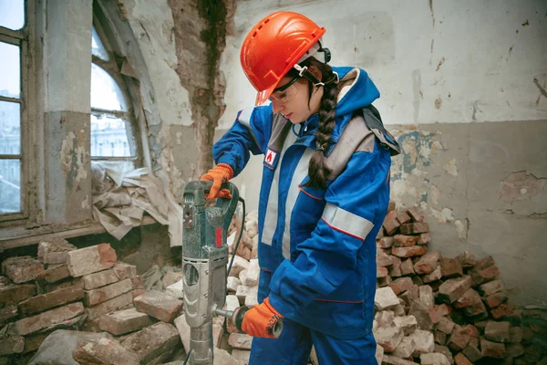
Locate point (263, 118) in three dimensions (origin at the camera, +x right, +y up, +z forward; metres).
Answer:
(-0.05, 0.33, 1.67)

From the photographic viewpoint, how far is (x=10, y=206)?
2.69 metres

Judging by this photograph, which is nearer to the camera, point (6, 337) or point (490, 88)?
point (6, 337)

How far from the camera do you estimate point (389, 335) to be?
2271mm

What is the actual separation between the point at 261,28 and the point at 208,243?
35.1 inches

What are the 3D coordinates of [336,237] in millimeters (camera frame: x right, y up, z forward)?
(214, -187, 1090)

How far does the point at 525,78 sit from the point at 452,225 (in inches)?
54.9

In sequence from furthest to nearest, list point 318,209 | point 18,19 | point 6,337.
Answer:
point 18,19
point 6,337
point 318,209

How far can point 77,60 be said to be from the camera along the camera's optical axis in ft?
8.92

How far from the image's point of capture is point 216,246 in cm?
141

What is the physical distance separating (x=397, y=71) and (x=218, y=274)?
2735 mm

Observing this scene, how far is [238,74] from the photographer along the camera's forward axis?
413 centimetres

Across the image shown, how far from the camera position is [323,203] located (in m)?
1.27

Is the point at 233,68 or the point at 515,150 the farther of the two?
the point at 233,68

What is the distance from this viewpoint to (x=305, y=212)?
4.17ft

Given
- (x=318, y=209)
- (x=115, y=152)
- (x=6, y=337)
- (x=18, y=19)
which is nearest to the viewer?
(x=318, y=209)

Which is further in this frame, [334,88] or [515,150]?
[515,150]

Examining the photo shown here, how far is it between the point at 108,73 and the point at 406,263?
11.6 feet

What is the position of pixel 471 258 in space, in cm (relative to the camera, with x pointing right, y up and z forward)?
(181, -69, 294)

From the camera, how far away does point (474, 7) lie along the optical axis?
2840mm

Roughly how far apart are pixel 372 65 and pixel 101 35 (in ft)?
9.20

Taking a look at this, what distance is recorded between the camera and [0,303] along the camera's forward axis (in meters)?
2.10

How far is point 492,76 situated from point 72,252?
370 centimetres
